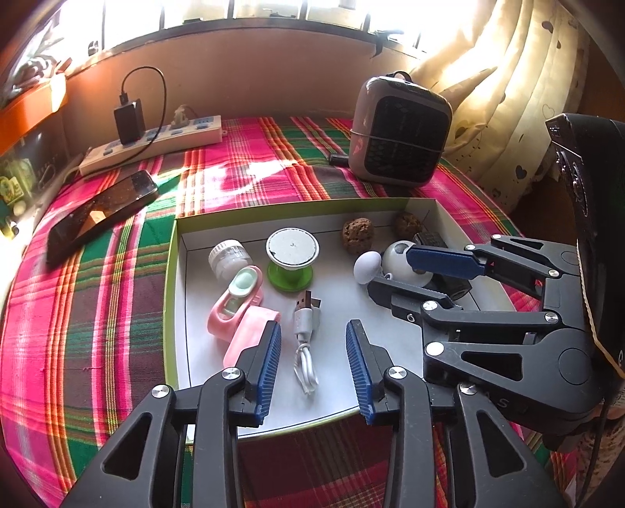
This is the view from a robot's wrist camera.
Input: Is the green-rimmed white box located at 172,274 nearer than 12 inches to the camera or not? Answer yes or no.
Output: yes
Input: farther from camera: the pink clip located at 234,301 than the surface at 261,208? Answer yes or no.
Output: no
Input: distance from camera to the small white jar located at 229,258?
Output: Roughly 14.9 centimeters from the viewpoint.
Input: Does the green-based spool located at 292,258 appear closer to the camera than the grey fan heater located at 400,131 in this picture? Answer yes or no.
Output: yes
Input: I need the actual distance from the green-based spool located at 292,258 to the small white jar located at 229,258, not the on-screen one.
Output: That's roughly 4.1 centimeters.
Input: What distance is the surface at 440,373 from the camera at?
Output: Maybe 7.4 centimeters.
